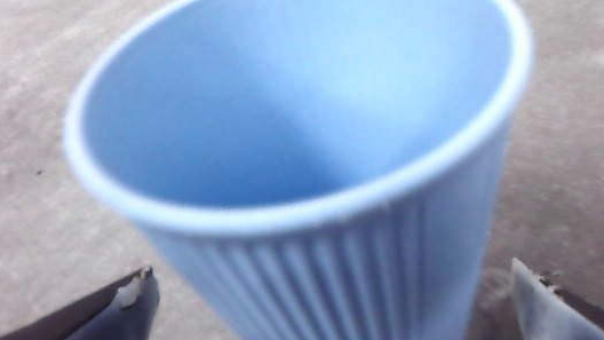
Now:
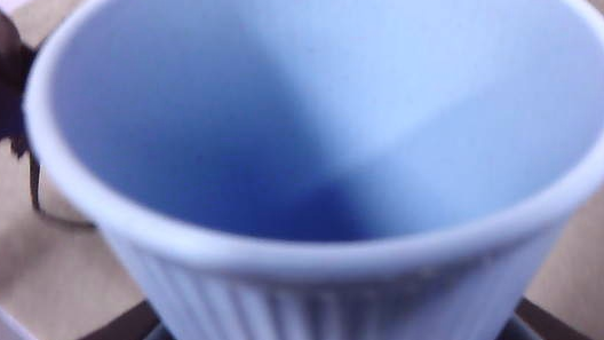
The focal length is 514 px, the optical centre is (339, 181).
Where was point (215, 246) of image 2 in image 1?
moved
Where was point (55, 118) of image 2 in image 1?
moved
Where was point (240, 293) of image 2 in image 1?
moved
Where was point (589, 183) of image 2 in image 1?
moved
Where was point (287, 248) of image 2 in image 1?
moved
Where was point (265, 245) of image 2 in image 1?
moved
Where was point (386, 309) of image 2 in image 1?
on the gripper
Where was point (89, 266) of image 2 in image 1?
out of view
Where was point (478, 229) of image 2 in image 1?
moved
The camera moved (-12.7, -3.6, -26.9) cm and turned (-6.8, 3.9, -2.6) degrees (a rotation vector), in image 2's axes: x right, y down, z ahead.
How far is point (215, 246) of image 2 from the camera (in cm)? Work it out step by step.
Match in image 1: it moved, so can't triangulate
Depth by eye ~ 5.3 cm
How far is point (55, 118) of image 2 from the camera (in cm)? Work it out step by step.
Match in image 1: it moved, so can't triangulate
Depth by eye ~ 6.9 cm
